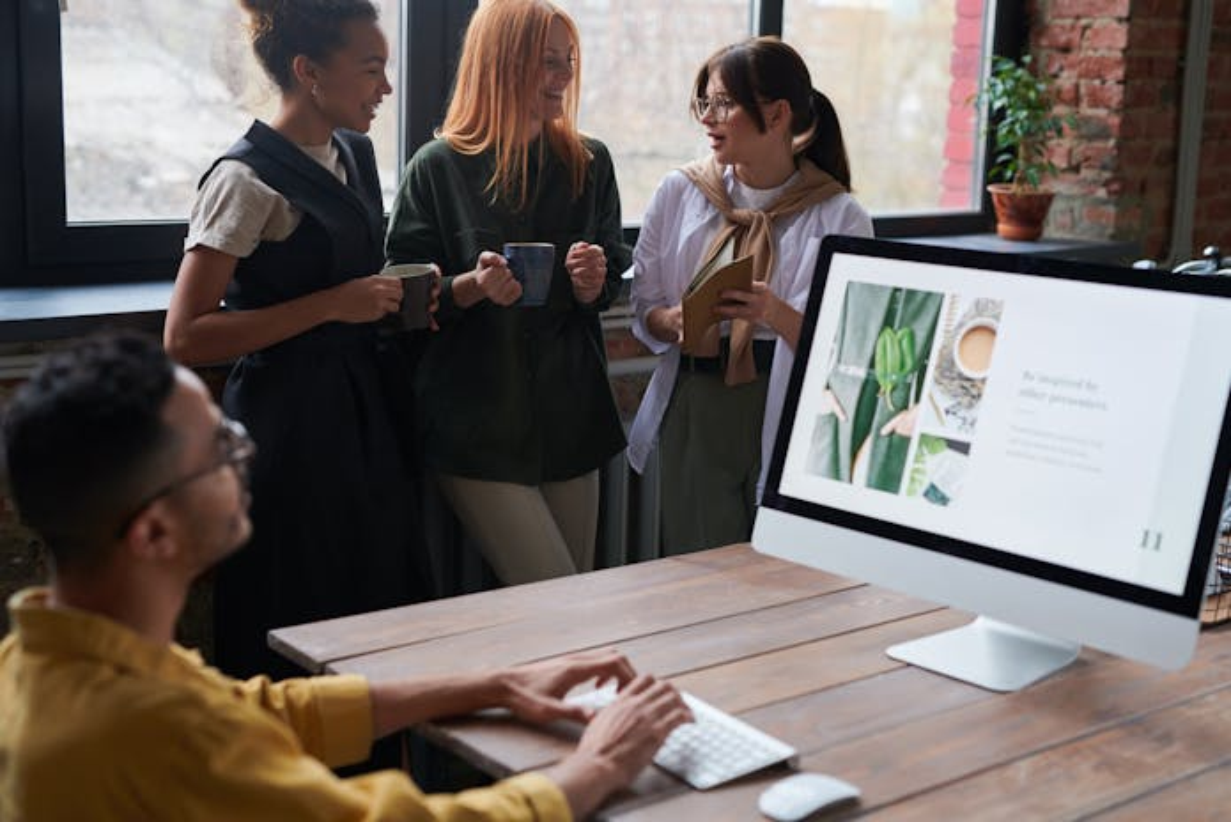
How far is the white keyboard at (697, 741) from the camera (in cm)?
162.9
